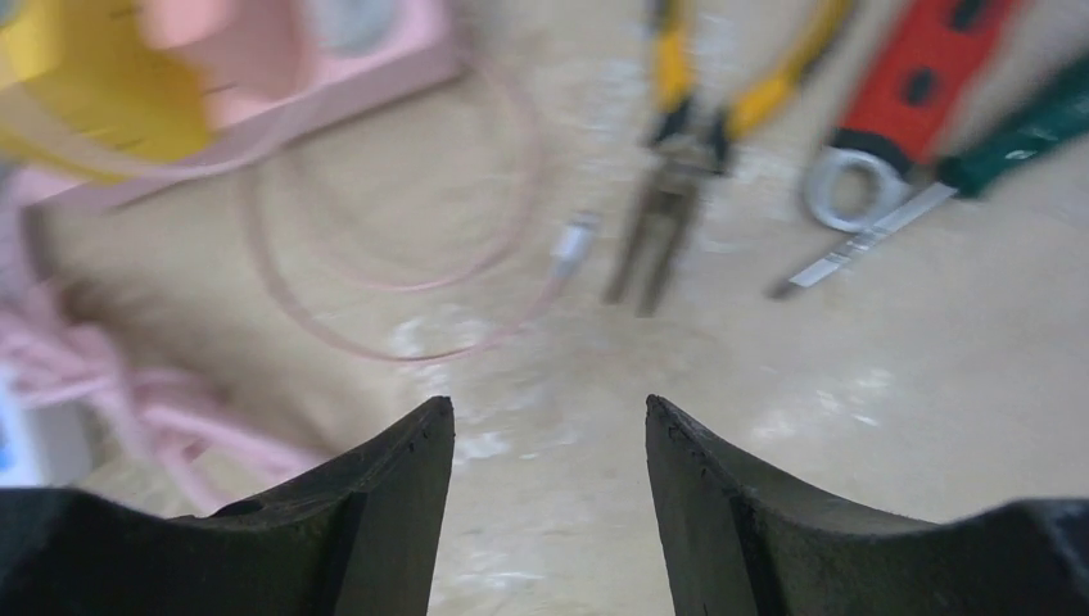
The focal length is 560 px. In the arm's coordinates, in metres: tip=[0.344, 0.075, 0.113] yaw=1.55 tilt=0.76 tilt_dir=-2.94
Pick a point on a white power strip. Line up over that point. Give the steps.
White power strip: at (43, 433)
Spot straight below the gripper: (593, 358)
Gap right in the image ≈ -0.267 m
Gap up in the image ≈ -0.042 m
Image right, in the arm's axes = (cos(yaw), sin(yaw)) = (cos(1.55), sin(1.55)) = (0.021, 1.000)
Image up, in the arm's axes = (-sin(yaw), cos(yaw)) = (-1.000, 0.021)
Move = gap right × image right + gap up × image up = -0.267 × (0.021, 1.000) + (-0.042) × (-1.000, 0.021) = (0.036, -0.268) m
New position = tip + move = (0.344, 0.075) + (0.036, -0.268) = (0.380, -0.193) m
Length of the move = √(0.036² + (-0.268)²) = 0.270 m
Already lined up (within 0.02 m)? 0.270 ≥ 0.02, so no
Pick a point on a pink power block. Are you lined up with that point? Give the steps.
Pink power block: at (414, 60)
Spot straight below the gripper: (593, 358)
Gap right in the image ≈ -0.063 m
Gap up in the image ≈ 0.116 m
Image right, in the arm's axes = (cos(yaw), sin(yaw)) = (cos(1.55), sin(1.55)) = (0.021, 1.000)
Image up, in the arm's axes = (-sin(yaw), cos(yaw)) = (-1.000, 0.021)
Move = gap right × image right + gap up × image up = -0.063 × (0.021, 1.000) + 0.116 × (-1.000, 0.021) = (-0.117, -0.061) m
New position = tip + move = (0.344, 0.075) + (-0.117, -0.061) = (0.227, 0.014) m
Length of the move = √((-0.117)² + (-0.061)²) = 0.132 m
Lined up (within 0.02 m)? 0.132 ≥ 0.02, so no
